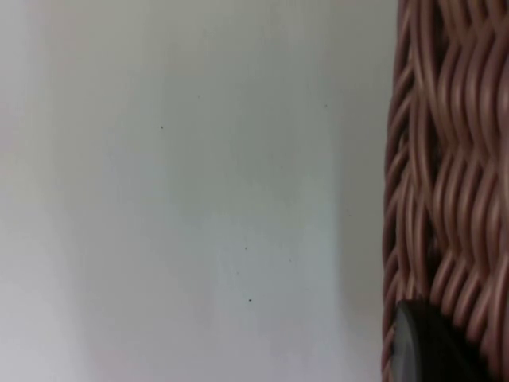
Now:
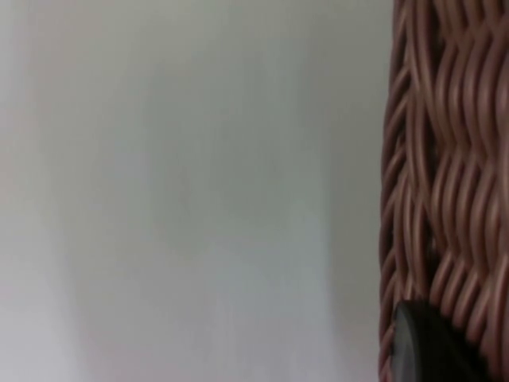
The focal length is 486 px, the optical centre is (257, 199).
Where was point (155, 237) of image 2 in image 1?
[175, 126]
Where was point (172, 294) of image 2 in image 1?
[194, 184]
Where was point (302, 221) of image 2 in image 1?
[324, 117]
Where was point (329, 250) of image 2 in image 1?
[352, 147]
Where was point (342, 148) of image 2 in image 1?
[365, 40]
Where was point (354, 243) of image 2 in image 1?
[377, 141]
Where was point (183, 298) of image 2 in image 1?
[205, 190]
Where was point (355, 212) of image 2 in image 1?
[379, 108]
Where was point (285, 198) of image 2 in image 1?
[307, 92]
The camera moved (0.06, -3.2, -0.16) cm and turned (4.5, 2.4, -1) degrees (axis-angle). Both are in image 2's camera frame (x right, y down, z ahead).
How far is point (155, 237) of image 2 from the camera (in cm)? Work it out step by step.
In image 1: (175, 126)
Lens distortion: small
With the camera's turn undone = (175, 126) rotated by (-4.5, -2.4, 1) degrees = (156, 163)
Shift in y = 163 - 237 = -74 px
Pixels from centre = 163 - 199 = -36 px
Depth = (focal length * move down - pixels from centre * move ahead) / shift = (486 * (-3.2) - (-36) * (-0.16)) / (-74) = (-1555.2 - 5.76) / (-74) = -1560.96 / (-74) = 21.1 cm
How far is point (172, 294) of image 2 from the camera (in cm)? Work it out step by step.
In image 1: (194, 184)
Lens distortion: small
With the camera's turn undone = (194, 184) rotated by (-4.5, -2.4, 1) degrees = (173, 221)
Shift in y = 221 - 294 = -73 px
Pixels from centre = 221 - 199 = 22 px
Depth = (focal length * move down - pixels from centre * move ahead) / shift = (486 * (-3.2) - 22 * (-0.16)) / (-73) = (-1555.2 - (-3.52)) / (-73) = -1551.68 / (-73) = 21.3 cm
